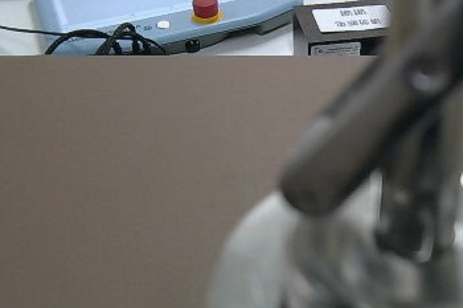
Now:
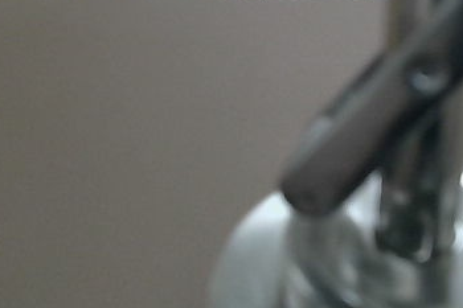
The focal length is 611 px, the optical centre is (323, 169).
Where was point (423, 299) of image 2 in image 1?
moved
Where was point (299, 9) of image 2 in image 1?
[212, 71]
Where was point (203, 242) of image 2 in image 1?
out of view
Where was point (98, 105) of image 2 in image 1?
out of view
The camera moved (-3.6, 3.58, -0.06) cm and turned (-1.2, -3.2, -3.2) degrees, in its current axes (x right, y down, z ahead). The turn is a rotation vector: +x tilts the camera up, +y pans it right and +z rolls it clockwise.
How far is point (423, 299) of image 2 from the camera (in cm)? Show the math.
Match in image 1: it moved, so can't triangulate
Depth ~ 12.7 cm
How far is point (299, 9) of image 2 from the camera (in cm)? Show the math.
Match in image 1: (212, 71)
Lens distortion: small
Corrected for the turn = (212, 71) rotated by (1.2, 3.2, 3.2) degrees = (253, 54)
Shift in x = 253 - 299 = -46 px
Pixels from centre = 253 - 323 = -70 px
Depth = (focal length * move right - pixels from centre * move ahead) / shift = (611 * (-3.6) - (-70) * (-0.06)) / (-46) = (-2199.6 - 4.2) / (-46) = -2203.8 / (-46) = 47.9 cm
